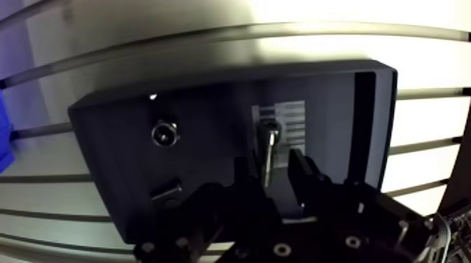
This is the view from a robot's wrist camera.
How far should the jaws open to grab the round nut? (Unit: m) Leave out the unit.
=> 0.018
Please report the distance between the lens and the round nut. (Unit: m) Leave out the unit.
=> 0.178
Could you work out the distance between the black tray at (105,161) and the round nut at (165,133)? (Unit: m) Leave out the unit.
=> 0.053
